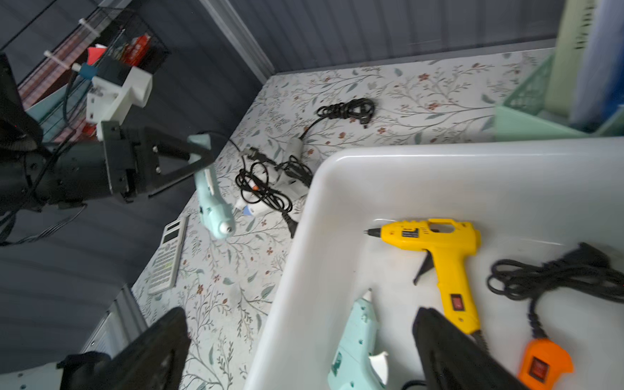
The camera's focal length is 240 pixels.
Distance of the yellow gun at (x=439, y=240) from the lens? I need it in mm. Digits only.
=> 286
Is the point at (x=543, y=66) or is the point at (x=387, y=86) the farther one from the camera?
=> point at (x=387, y=86)
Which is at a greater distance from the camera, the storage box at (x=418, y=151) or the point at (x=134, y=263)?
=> point at (x=134, y=263)
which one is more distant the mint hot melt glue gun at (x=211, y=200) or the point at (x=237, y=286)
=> point at (x=237, y=286)
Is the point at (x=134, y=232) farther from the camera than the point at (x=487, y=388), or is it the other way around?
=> point at (x=134, y=232)
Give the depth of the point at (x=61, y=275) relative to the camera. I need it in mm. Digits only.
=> 532
